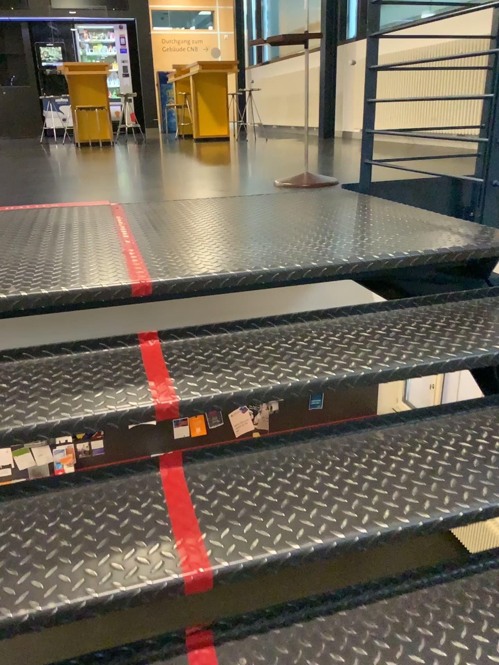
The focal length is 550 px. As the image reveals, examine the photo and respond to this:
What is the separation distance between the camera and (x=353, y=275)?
1569mm

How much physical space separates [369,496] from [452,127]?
1791 mm

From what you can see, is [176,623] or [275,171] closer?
[176,623]

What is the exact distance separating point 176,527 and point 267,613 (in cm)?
23

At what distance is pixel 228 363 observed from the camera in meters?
1.29

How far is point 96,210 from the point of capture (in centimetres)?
219

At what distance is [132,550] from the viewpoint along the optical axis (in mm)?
977

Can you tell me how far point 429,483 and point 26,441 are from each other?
82 centimetres

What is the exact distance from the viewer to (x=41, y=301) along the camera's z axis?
4.24ft

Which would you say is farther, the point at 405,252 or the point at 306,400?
the point at 405,252

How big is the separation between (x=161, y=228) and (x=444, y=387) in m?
1.07

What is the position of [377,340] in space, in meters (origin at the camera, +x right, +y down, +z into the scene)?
(0.32, 0.04, 1.38)

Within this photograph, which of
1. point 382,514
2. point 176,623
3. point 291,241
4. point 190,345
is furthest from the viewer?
point 291,241

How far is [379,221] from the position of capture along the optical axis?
191 cm

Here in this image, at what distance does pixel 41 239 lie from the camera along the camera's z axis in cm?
177

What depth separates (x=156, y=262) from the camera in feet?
4.96

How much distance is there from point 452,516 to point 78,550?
0.70 metres

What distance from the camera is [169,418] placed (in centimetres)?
114

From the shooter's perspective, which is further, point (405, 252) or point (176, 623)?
point (405, 252)

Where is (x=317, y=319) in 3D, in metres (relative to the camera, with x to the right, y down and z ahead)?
(0.19, -0.02, 1.54)

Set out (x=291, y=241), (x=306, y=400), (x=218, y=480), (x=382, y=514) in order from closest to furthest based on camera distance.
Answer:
(x=382, y=514) < (x=218, y=480) < (x=306, y=400) < (x=291, y=241)

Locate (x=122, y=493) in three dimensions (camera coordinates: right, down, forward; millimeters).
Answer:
(-255, 340, 1117)

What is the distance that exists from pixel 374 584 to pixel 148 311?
62.8 inches
